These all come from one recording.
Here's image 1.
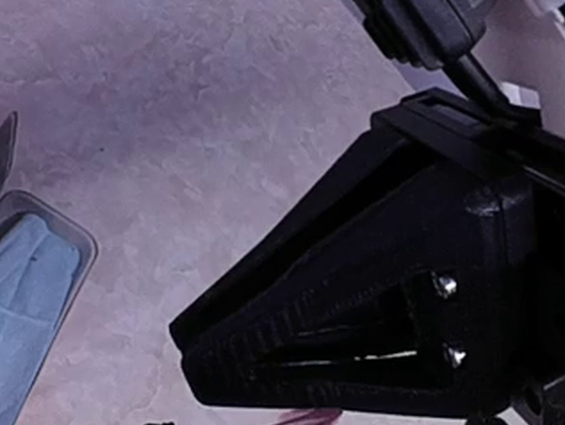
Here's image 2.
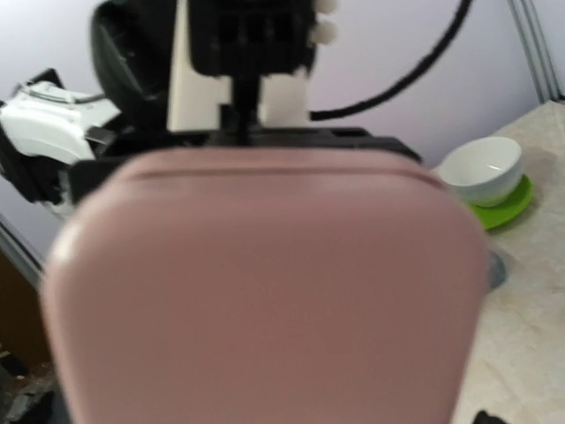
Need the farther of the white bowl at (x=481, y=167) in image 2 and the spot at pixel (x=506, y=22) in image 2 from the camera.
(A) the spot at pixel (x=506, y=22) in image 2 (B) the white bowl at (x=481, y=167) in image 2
A

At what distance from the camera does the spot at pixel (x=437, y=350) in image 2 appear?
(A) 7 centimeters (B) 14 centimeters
A

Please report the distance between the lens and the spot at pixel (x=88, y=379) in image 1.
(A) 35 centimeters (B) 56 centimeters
A

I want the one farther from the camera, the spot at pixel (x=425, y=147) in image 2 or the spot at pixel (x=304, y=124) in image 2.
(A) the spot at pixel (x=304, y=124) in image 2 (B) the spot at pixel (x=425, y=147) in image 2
B

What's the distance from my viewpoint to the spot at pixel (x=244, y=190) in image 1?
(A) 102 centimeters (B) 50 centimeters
B

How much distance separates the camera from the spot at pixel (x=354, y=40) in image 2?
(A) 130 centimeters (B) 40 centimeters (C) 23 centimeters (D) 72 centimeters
D

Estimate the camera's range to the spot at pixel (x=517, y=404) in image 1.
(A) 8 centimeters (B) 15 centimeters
B

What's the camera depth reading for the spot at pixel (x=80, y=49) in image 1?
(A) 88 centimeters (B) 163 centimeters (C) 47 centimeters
C

